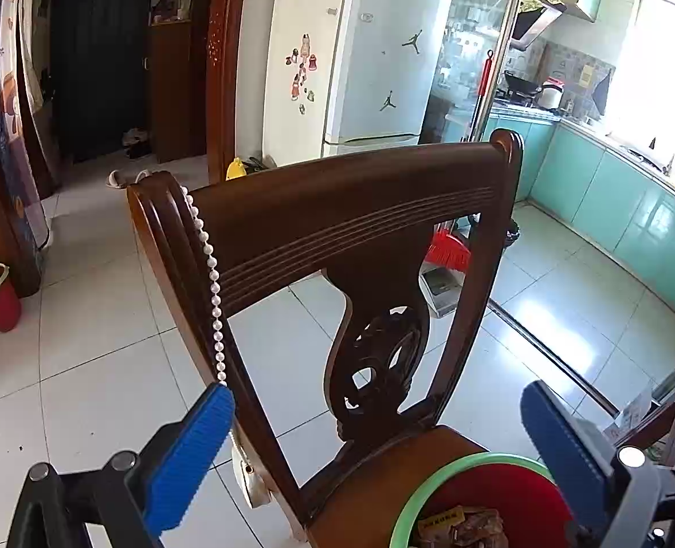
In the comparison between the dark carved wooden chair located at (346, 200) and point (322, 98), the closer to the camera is the dark carved wooden chair located at (346, 200).
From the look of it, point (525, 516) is 349 mm from the camera.
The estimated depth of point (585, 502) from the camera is 55 mm.
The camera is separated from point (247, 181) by 222 mm.
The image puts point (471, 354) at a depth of 1307 mm.
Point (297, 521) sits 448 mm from the camera.
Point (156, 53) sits 1858 mm from the camera.
